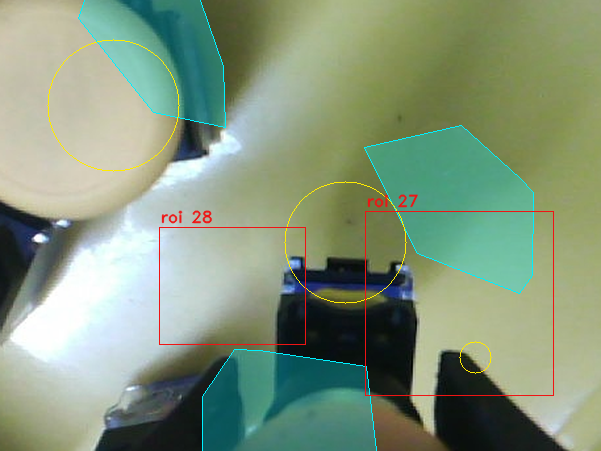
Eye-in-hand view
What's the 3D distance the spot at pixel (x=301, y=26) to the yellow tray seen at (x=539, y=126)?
2.9 inches
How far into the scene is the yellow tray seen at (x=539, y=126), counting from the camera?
7.4 inches
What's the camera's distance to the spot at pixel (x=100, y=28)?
4.3 inches
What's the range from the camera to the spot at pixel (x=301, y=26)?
7.1 inches
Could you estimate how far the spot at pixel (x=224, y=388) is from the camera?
3.9 inches
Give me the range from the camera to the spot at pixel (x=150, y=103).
4.4 inches
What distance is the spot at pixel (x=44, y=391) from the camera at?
8.0 inches
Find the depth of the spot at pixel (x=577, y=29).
7.2 inches
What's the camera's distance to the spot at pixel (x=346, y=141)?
7.4 inches
